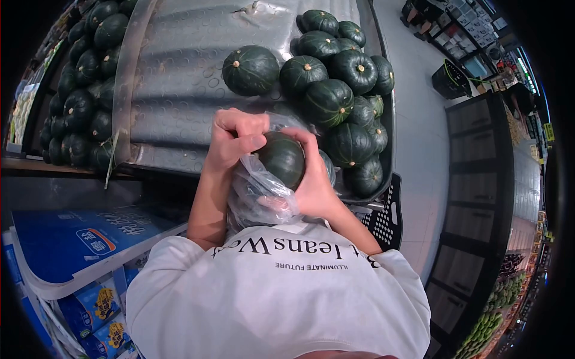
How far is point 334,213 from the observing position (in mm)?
259

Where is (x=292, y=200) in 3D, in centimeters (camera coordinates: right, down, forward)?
(1.7, 1.3, 21.7)

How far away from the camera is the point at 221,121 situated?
0.647 ft

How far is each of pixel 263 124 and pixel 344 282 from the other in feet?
0.737

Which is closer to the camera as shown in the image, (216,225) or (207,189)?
(207,189)

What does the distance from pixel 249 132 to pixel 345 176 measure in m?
0.285

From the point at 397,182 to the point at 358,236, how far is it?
815 mm

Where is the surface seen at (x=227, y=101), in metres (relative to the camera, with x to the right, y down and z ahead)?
(-0.107, -0.185, 0.346)

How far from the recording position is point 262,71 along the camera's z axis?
250 mm

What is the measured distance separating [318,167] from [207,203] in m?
0.186

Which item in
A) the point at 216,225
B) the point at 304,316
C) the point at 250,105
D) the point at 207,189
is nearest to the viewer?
the point at 304,316

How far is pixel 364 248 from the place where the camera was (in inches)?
11.51

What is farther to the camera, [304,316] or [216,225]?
[216,225]

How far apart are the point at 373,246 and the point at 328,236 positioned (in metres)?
0.118

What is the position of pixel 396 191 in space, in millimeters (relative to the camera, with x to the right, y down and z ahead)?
(670, 15, 894)

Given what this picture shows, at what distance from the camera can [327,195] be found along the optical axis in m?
0.248

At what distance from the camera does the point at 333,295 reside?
17.7 cm

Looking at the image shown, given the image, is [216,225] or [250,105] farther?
[250,105]

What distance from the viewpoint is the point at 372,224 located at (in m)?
1.028

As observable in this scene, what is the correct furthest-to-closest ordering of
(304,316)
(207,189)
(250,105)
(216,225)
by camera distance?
(250,105) > (216,225) > (207,189) > (304,316)

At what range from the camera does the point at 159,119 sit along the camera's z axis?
0.368 meters

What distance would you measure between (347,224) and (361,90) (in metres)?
0.247

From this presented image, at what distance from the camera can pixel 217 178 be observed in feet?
0.884
